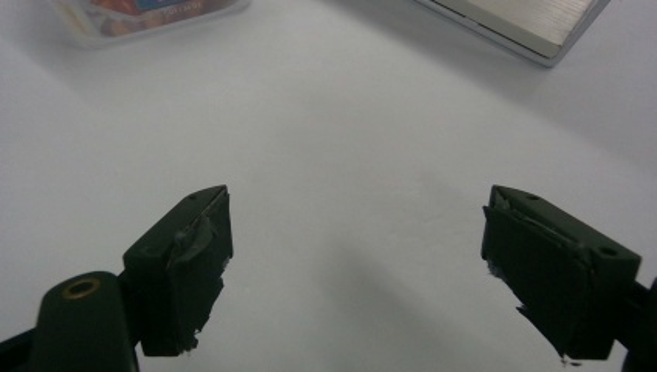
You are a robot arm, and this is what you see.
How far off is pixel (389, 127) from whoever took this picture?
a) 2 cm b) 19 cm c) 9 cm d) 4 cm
b)
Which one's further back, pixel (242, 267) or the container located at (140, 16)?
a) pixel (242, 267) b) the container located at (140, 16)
b)
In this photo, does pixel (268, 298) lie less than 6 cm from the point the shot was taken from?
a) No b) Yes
a)
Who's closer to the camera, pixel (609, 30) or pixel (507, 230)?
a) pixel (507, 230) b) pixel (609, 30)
a)
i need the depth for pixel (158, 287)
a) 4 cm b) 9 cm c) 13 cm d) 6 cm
d)
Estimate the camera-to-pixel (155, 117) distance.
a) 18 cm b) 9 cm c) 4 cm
a)
